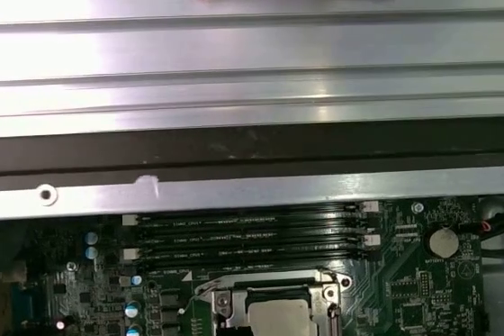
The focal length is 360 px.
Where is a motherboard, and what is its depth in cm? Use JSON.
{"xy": [364, 289], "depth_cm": 23.5}
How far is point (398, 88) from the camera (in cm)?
26.3
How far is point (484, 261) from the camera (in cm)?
25.5
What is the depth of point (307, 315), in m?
0.225
